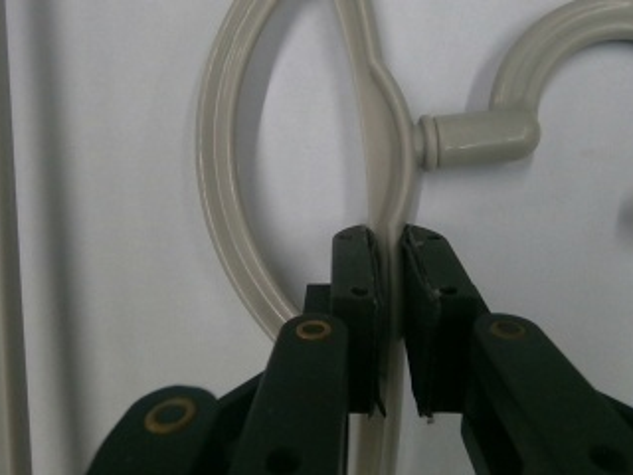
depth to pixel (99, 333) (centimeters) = 11.9
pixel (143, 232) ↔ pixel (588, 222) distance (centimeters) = 11.5
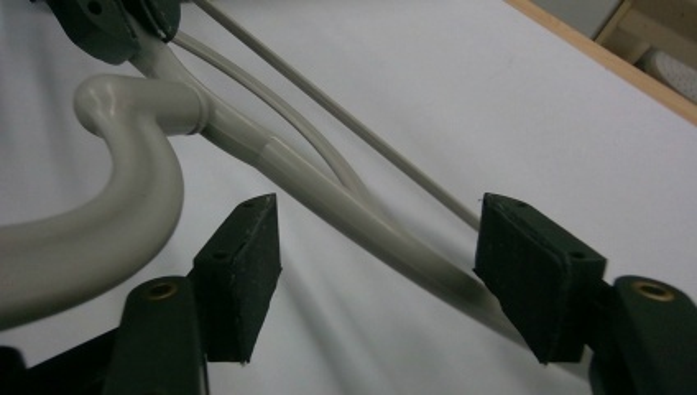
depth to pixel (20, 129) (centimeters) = 20.5
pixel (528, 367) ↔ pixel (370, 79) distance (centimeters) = 22.0
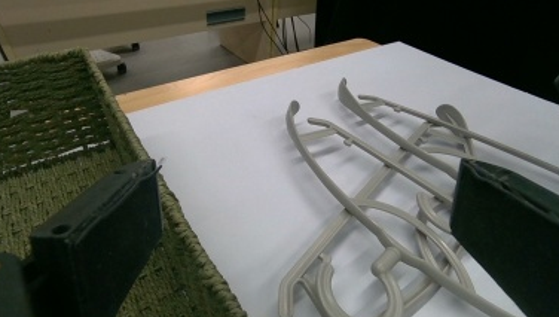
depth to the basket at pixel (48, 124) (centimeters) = 32.1
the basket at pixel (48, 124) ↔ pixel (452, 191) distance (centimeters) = 43.1
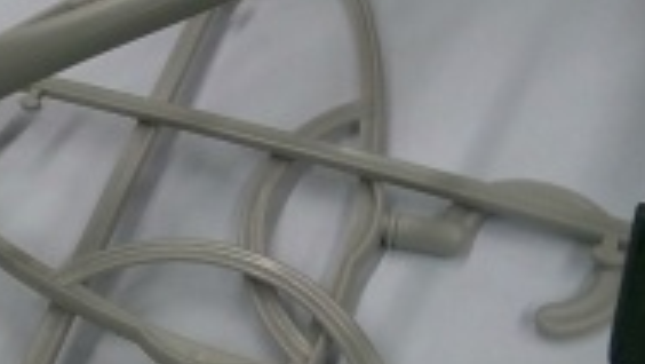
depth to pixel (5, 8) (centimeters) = 37.9
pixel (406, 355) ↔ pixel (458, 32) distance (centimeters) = 15.8
